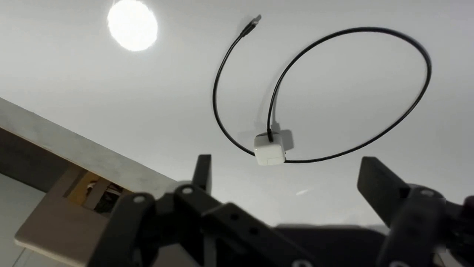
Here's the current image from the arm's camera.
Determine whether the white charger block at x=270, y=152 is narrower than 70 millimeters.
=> yes
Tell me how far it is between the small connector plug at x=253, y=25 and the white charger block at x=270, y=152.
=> 192 millimeters
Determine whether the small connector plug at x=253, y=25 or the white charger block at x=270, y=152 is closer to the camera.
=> the small connector plug
